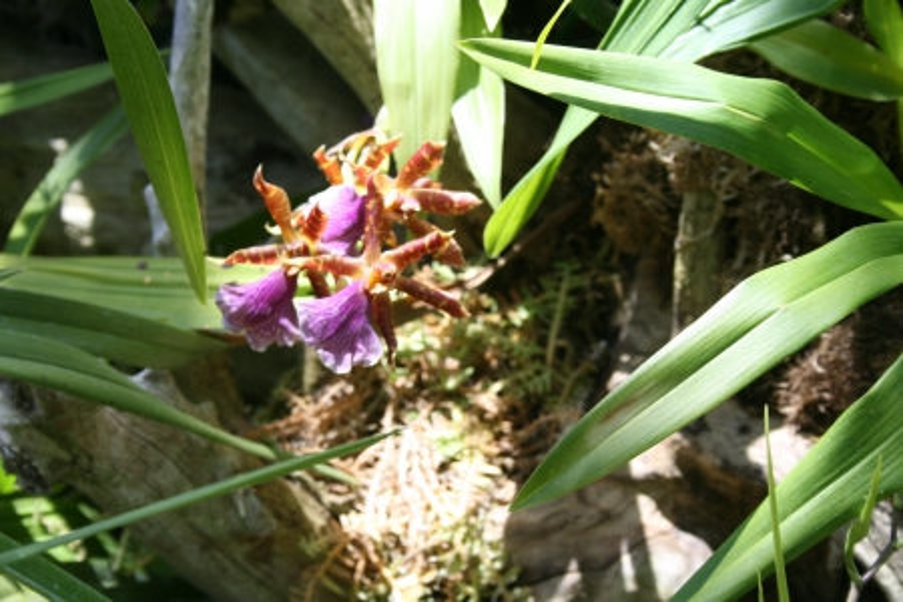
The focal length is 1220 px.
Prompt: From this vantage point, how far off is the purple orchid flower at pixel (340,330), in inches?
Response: 19.2 in

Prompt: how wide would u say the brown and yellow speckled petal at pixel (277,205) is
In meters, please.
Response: 0.010 m

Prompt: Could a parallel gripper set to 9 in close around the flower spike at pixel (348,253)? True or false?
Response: true

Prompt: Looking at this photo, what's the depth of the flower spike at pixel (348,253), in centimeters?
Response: 51.0 cm

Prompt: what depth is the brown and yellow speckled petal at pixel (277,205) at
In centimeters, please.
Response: 51.5 cm

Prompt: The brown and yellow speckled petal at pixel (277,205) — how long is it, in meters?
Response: 0.035 m

